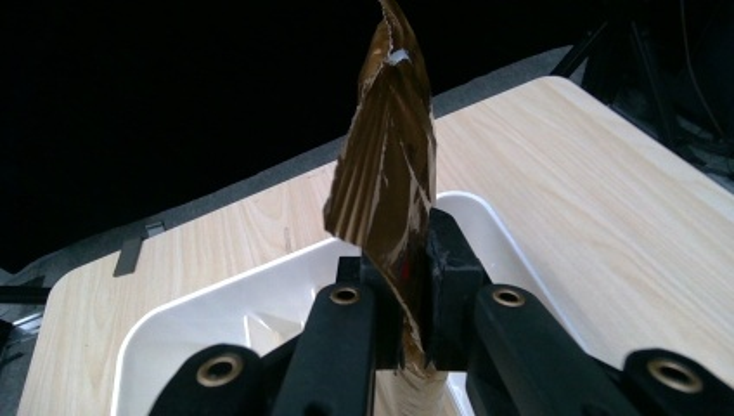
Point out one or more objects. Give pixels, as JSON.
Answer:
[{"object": "crumpled foil", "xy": [386, 174]}]

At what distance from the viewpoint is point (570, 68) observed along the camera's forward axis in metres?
1.06

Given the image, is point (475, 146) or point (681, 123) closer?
point (475, 146)

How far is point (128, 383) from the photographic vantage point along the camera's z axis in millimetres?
211

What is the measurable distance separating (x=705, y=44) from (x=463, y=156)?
0.99 metres

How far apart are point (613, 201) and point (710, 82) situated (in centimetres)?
99.4

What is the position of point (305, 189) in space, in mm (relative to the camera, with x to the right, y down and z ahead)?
(-65, -19, 400)

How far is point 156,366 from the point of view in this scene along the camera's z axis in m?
0.23

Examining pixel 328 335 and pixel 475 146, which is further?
pixel 475 146

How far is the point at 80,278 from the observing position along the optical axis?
39.1 cm

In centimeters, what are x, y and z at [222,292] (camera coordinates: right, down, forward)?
(-9.0, 5.3, 23.6)

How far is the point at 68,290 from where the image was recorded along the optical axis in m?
0.38

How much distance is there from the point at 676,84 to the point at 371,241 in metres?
1.34

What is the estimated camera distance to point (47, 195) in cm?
105.5

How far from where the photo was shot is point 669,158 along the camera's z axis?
32.9 cm

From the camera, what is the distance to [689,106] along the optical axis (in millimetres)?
1038

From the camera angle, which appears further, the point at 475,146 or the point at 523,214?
the point at 475,146

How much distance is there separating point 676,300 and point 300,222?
30.7 centimetres
